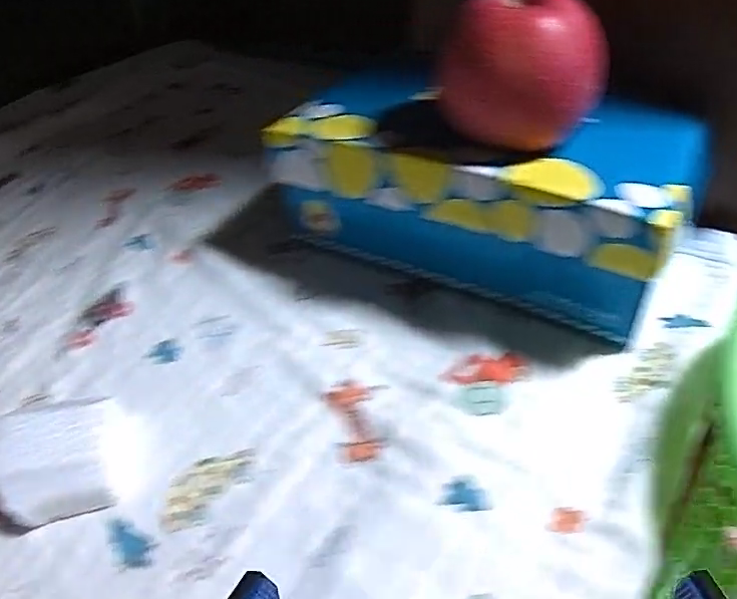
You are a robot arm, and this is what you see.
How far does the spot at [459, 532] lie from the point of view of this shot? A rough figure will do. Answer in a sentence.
From the lens, the spot at [459, 532] is about 235 mm away.
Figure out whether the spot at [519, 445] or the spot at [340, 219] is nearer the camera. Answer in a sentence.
Between the spot at [340, 219] and the spot at [519, 445], the one that comes first in depth is the spot at [519, 445].
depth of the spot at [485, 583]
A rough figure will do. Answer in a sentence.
The camera depth at the spot at [485, 583] is 217 mm.
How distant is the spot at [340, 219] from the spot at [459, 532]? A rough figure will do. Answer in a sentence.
The straight-line distance between the spot at [459, 532] and the spot at [340, 219] is 195 mm.
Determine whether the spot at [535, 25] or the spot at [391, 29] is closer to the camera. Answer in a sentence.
In the depth comparison of the spot at [535, 25] and the spot at [391, 29], the closer one is the spot at [535, 25].
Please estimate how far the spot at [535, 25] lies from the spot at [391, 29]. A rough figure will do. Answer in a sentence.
The distance separating the spot at [535, 25] and the spot at [391, 29] is roughly 383 mm.
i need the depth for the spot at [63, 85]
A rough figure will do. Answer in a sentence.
The spot at [63, 85] is at a depth of 649 mm.
